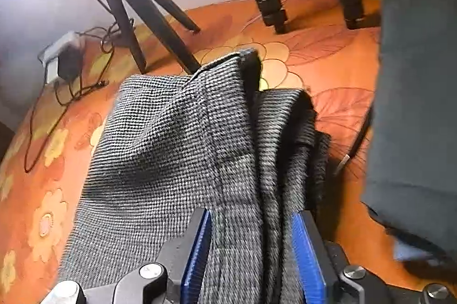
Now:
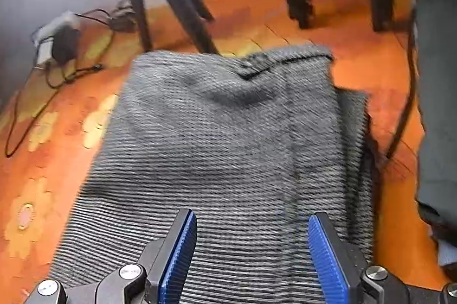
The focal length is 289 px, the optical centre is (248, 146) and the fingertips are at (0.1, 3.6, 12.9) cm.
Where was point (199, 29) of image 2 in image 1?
[178, 45]
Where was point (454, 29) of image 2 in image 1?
[416, 21]
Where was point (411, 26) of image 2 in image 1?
[381, 20]
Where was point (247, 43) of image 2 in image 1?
[228, 52]
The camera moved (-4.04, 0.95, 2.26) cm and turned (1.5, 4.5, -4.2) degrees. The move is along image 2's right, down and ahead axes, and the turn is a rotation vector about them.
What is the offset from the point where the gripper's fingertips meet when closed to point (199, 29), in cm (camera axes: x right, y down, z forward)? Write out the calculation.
In image 1: (178, 45)
Lens distortion: small
With the camera's turn undone = (178, 45) rotated by (-1.5, -4.5, 4.2) degrees = (162, 46)
Disparity in x = 162 - 199 = -37 px
Pixels from centre = 162 - 248 = -86 px
Depth = (focal length · move right - pixels from centre · move ahead) / disparity = (289 · (-4.04) - (-86) · 2.26) / (-37) = (-1167.56 - (-194.36)) / (-37) = -973.2 / (-37) = 26.3 cm
Right of the camera ≈ -4.8 cm
Down from the camera ≈ -11.5 cm
From the fingertips = (right, down, depth) - fingertips = (-4.8, -11.5, 26.3) - (0.1, 3.6, 12.9) = (-4.9, -15.1, 13.4) cm
Between the fingers? no
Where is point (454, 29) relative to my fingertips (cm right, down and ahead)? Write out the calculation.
In image 1: (416, 21)
Lens distortion: too large to triangulate
Depth by eye ≈ 16.9 cm
Right of the camera ≈ 16.2 cm
Down from the camera ≈ -9.2 cm
From the fingertips = (right, down, depth) - fingertips = (16.2, -9.2, 16.9) - (0.1, 3.6, 12.9) = (16.1, -12.8, 4.0) cm
Between the fingers? no
